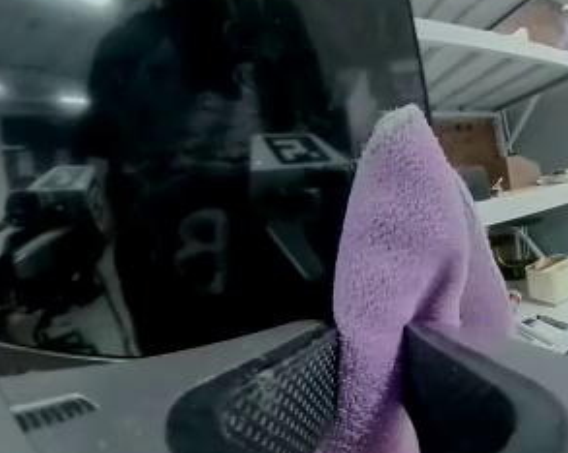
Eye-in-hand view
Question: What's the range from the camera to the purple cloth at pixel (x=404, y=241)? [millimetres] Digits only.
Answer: 93

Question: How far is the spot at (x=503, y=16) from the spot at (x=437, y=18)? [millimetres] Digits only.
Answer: 347

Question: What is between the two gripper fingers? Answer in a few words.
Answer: A purple cloth

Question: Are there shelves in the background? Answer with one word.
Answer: Yes

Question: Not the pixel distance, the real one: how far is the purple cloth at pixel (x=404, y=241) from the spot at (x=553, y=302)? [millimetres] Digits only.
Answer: 1104

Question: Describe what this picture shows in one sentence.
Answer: A gripper holds a fuzzy purple cloth in front of a glossy black panel that reflects the room, with white shelves holding assorted items in the background on the right.

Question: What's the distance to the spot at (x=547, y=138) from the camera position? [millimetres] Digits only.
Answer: 912

